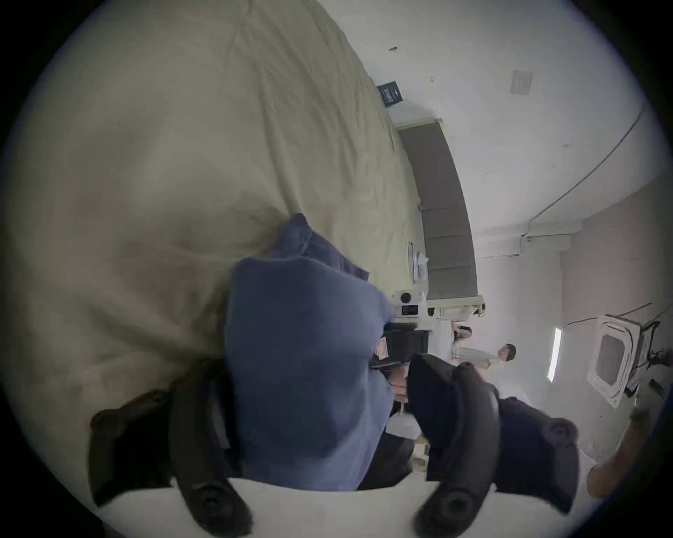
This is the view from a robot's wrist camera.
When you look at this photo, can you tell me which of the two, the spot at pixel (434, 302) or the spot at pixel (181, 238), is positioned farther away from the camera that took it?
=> The spot at pixel (434, 302)
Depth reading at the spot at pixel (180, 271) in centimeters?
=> 6.2cm
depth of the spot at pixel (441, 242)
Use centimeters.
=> 94.5cm
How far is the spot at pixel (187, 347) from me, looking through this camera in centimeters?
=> 6.1cm
